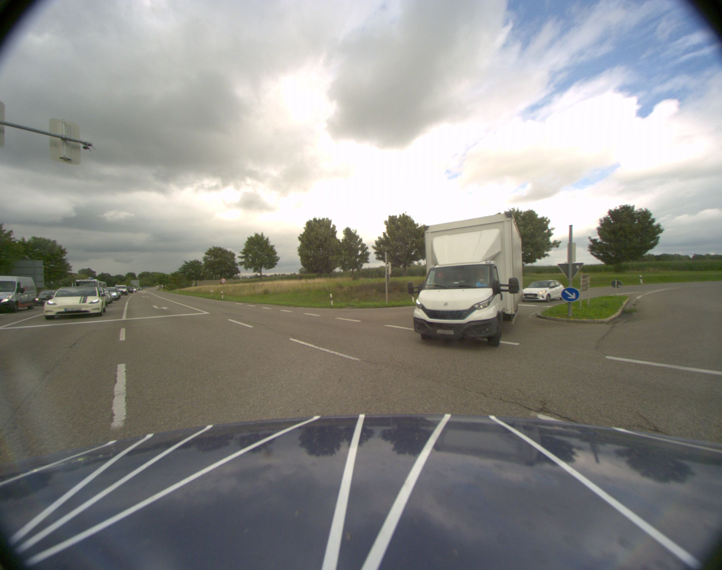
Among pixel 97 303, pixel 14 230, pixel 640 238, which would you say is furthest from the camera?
pixel 640 238

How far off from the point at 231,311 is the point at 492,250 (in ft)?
52.1

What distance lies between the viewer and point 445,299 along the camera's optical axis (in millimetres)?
6679

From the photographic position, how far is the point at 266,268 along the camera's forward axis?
1782 inches

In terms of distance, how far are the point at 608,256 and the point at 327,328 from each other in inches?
2137

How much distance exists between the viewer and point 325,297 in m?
22.3

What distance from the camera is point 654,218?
38.2 metres

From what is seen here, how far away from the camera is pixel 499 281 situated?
7.66 m

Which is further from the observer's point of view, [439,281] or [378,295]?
[378,295]

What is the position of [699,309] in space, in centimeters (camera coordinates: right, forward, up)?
(1783, 1342, -114)

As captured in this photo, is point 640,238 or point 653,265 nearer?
point 640,238

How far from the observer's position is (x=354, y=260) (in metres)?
27.5

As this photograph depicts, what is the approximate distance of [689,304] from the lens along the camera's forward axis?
1568 centimetres

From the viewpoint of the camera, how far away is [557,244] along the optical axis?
37084 millimetres

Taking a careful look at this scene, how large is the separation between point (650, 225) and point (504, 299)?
2038 inches

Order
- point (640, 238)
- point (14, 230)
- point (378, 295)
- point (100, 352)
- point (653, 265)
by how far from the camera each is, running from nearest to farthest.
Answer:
point (100, 352)
point (378, 295)
point (14, 230)
point (640, 238)
point (653, 265)

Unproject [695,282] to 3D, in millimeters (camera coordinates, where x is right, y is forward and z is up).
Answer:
(37604, 28655, 574)

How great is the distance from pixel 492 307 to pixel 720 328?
931cm

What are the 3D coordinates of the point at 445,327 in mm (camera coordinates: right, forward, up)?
(2074, 6328, -978)

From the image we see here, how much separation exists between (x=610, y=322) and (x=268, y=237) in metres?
46.5

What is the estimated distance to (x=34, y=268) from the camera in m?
36.0

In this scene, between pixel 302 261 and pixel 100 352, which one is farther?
pixel 302 261

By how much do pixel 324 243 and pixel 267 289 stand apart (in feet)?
62.3
